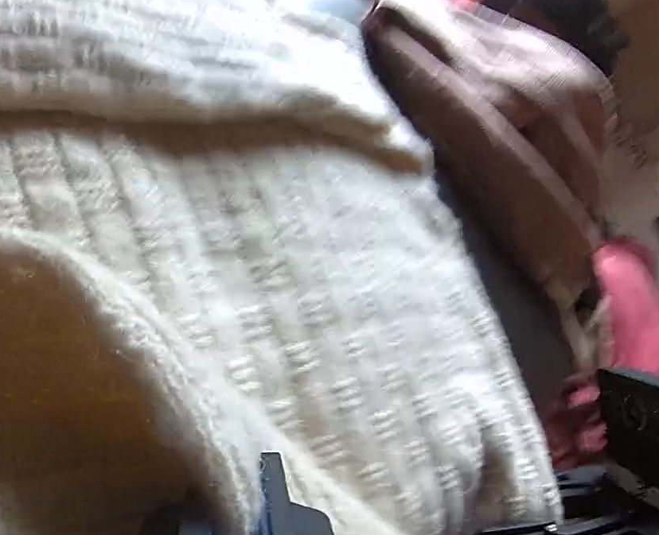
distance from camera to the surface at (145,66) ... 7.2 inches.
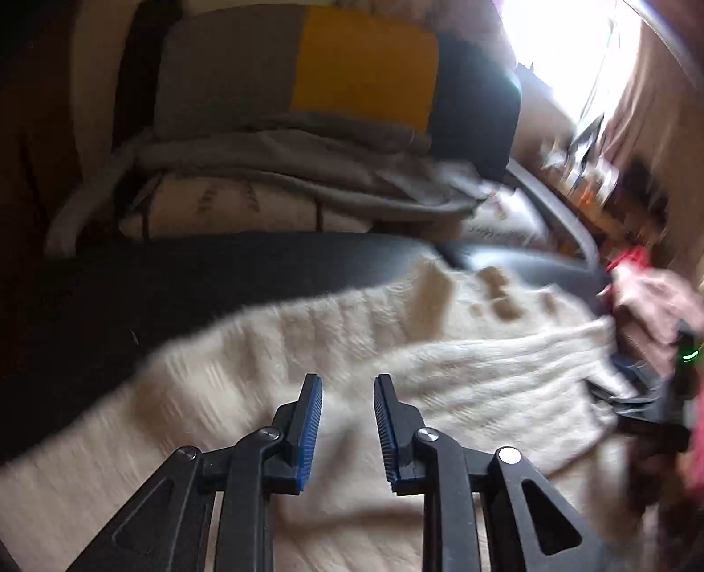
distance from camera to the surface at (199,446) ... 4.4 inches.
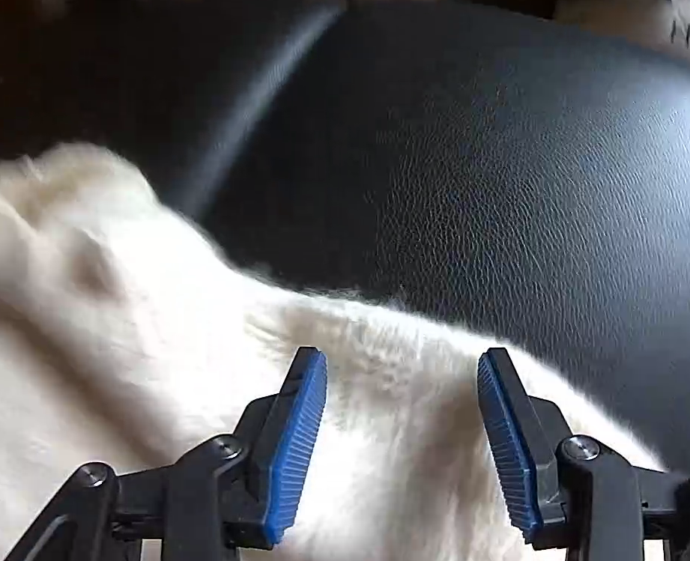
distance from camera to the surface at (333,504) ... 4.7 inches.
